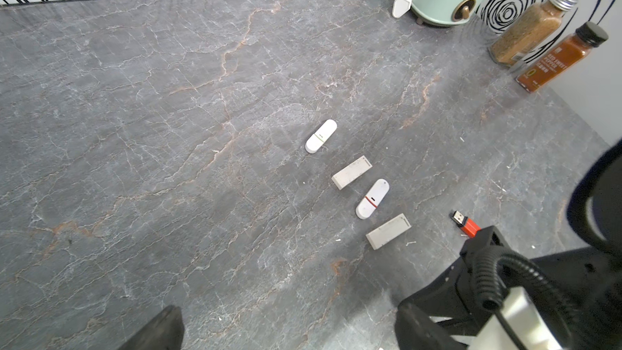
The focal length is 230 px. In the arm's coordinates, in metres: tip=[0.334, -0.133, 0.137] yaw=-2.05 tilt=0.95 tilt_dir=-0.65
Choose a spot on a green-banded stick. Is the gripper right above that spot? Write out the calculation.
Green-banded stick: at (320, 135)
Going straight down, the gripper lands at: (255, 310)
Offset right in the image ≈ 0.072 m
Offset up in the image ≈ 0.187 m
Image right, in the arm's axes = (cos(yaw), sin(yaw)) = (cos(-2.05), sin(-2.05)) = (-0.461, -0.887)
Image up, in the arm's axes = (-sin(yaw), cos(yaw)) = (0.887, -0.461)
Move = offset right · image right + offset up · image up = 0.072 · (-0.461, -0.887) + 0.187 · (0.887, -0.461) = (0.133, -0.150) m
New position = tip + move = (0.334, -0.133) + (0.133, -0.150) = (0.467, -0.283) m
Length of the move = √(0.133² + (-0.150)²) = 0.200 m
Lined up (within 0.02 m)? 0.200 ≥ 0.02, so no
